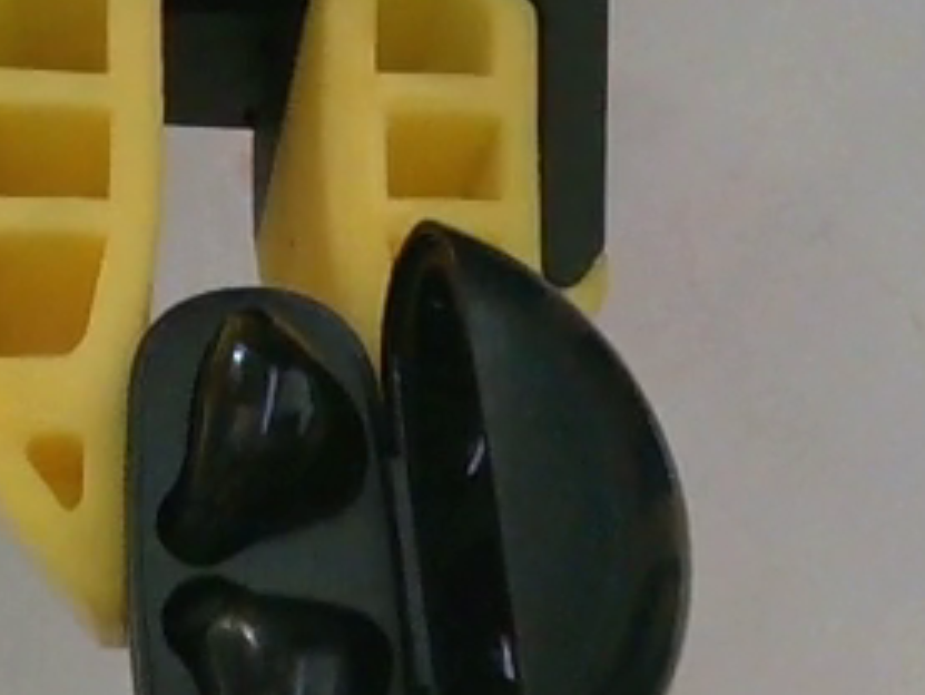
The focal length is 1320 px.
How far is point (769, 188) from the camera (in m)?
0.40
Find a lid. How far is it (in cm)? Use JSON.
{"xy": [559, 522], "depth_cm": 8.4}
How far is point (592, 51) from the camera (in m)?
0.12
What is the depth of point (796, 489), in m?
0.36
